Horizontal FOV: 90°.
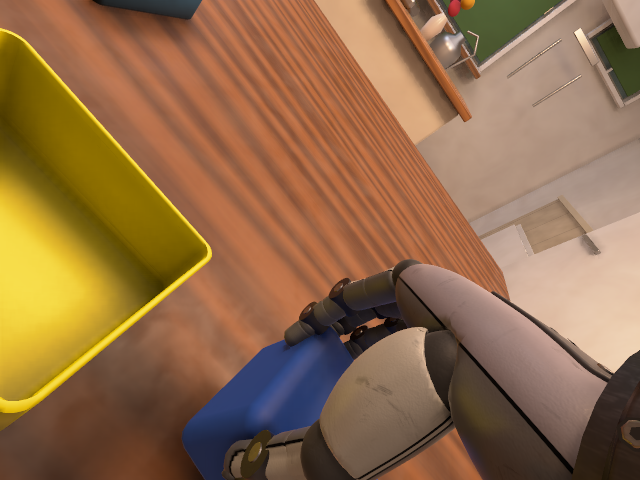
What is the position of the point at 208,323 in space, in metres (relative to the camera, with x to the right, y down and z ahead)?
(-0.076, 0.057, 0.217)

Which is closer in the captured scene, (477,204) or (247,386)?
(247,386)

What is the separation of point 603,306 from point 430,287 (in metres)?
2.08

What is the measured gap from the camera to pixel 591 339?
1.51 m

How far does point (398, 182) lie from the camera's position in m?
0.71

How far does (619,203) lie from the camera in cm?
232.4

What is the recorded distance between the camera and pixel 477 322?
7.3 centimetres

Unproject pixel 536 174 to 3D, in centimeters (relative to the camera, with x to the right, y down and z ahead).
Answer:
(218.2, -66.0, 321.2)

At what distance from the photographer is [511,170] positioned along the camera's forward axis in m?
3.27

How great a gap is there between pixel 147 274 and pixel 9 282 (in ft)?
0.20

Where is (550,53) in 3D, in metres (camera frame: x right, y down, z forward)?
(1.995, -1.614, 2.758)

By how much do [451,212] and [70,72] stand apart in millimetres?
946

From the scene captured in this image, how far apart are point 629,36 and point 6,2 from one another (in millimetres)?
3520

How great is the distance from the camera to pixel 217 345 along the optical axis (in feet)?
0.70

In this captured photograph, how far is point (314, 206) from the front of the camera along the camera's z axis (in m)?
0.39

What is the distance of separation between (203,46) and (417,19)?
331.9cm

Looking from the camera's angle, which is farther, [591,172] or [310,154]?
[591,172]

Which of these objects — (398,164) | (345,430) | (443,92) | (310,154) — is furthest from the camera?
(443,92)

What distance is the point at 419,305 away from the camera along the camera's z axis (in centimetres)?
9.2

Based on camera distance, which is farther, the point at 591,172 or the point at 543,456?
the point at 591,172

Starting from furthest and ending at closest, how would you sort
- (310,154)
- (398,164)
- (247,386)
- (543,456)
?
(398,164) > (310,154) > (247,386) > (543,456)

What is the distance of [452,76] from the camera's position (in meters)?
3.07

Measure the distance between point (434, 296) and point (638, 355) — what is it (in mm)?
44
